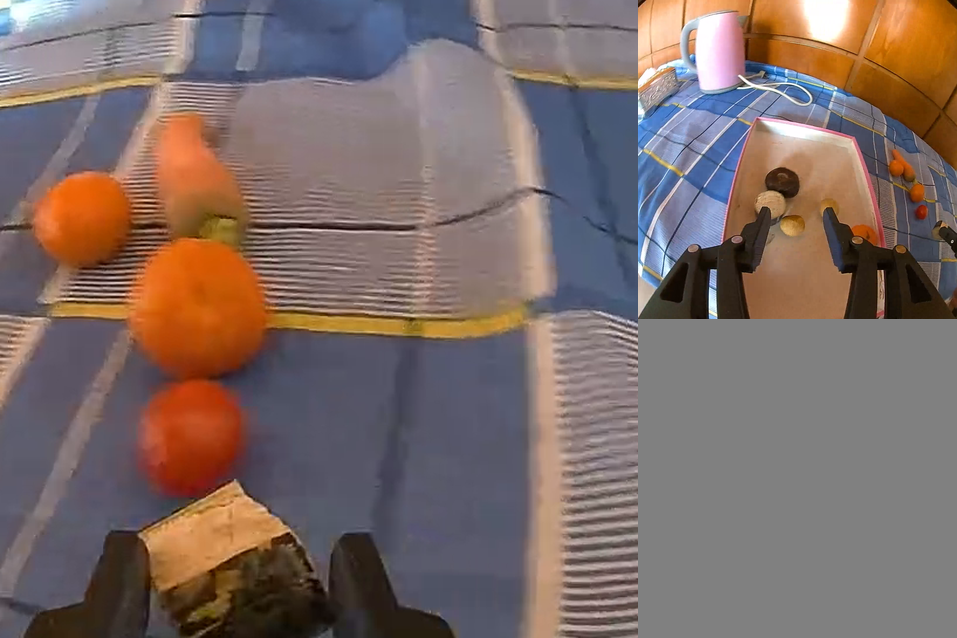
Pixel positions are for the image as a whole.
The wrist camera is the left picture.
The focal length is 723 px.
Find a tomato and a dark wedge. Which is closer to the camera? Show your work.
Tomato: at (190, 436), depth: about 17.6 cm
Dark wedge: at (243, 603), depth: about 10.9 cm
Compare the depths: 10.9 < 17.6
Closer: dark wedge
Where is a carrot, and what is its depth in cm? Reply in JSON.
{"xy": [198, 176], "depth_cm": 24.6}
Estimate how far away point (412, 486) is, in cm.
17.7
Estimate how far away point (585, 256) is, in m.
0.200
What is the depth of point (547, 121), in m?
0.266
